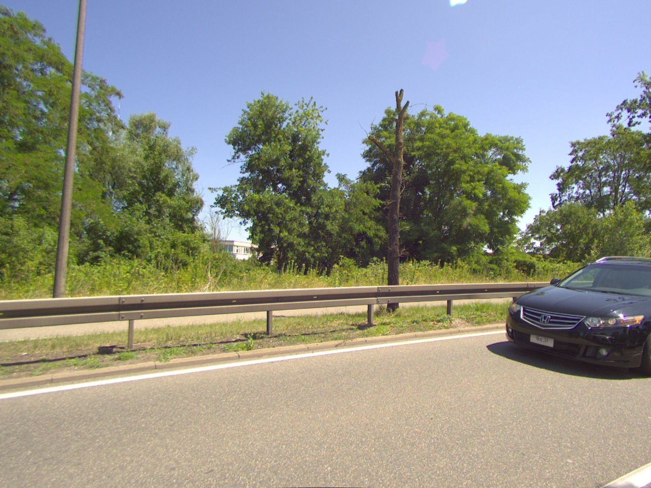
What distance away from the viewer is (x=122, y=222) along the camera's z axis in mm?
20062

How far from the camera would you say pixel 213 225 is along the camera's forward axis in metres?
39.1

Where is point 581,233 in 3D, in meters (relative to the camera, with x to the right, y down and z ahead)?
(18.85, -0.73, 29.54)

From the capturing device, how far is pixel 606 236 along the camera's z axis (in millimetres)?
23582

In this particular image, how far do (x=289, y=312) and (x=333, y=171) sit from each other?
17.9m

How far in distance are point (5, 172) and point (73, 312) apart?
41.9ft

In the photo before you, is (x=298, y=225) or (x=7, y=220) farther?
(x=298, y=225)

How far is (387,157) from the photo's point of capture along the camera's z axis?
8677 millimetres

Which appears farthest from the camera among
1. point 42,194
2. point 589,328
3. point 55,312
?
point 42,194

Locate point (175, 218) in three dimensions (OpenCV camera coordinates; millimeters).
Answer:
(-8618, -1413, 22986)

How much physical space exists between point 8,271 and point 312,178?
1350cm

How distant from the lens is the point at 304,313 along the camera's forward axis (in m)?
8.21

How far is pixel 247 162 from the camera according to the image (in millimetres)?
21870

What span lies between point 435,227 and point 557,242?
43.7 feet

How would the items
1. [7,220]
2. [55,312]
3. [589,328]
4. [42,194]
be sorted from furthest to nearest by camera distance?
[42,194], [7,220], [589,328], [55,312]

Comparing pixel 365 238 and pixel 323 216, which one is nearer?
pixel 323 216

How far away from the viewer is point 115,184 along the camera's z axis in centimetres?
2412

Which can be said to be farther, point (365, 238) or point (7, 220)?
point (365, 238)

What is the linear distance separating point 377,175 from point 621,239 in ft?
49.1

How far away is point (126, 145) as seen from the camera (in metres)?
24.2

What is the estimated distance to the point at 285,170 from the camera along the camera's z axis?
66.2 feet

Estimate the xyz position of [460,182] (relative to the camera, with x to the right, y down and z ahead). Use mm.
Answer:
(7886, -3448, 23365)

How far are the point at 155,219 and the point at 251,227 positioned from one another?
5.09 m
